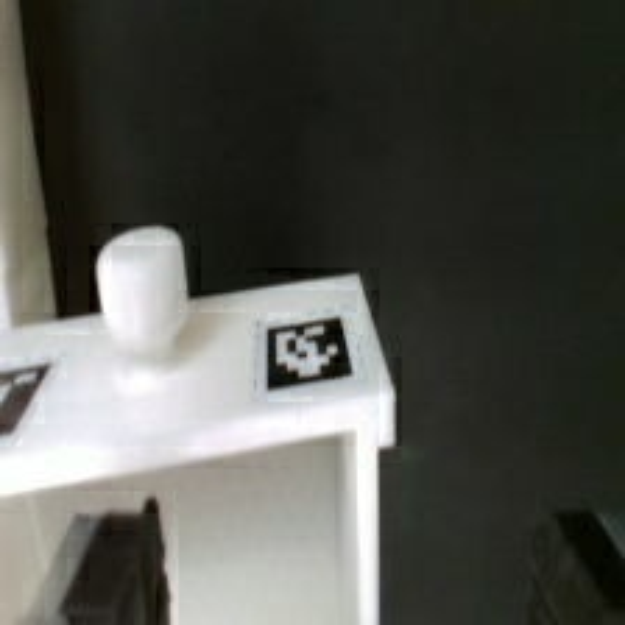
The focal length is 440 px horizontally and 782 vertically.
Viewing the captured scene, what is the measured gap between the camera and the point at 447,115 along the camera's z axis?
0.17m

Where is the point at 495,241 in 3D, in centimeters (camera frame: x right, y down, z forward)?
(7.6, -1.6, 18.8)

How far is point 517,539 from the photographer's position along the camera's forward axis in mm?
226

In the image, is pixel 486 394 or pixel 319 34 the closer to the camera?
pixel 319 34

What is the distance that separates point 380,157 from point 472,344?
6.6 cm

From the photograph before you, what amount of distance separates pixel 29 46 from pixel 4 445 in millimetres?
100

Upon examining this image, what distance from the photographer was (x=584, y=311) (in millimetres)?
200

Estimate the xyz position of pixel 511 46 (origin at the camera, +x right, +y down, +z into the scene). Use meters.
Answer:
(0.075, -0.057, 0.171)

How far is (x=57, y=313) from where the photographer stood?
0.586 feet

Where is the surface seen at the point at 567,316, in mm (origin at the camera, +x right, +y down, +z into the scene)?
(113, 2, 199)

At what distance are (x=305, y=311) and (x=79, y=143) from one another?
103mm

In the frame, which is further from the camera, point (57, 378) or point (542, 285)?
point (542, 285)

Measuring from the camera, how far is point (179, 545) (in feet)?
0.49

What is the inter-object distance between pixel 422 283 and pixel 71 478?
0.459 ft

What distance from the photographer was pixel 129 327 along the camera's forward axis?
97 mm

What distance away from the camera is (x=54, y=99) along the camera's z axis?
0.16 m

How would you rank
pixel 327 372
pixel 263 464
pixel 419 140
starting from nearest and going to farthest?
pixel 327 372
pixel 263 464
pixel 419 140

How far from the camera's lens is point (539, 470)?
0.712 ft

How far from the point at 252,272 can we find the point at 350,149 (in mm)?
49

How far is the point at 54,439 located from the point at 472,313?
16.2cm

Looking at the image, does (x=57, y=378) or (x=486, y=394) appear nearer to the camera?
(x=57, y=378)

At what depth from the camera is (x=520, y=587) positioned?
0.764ft

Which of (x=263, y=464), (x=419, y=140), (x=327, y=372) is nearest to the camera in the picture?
(x=327, y=372)
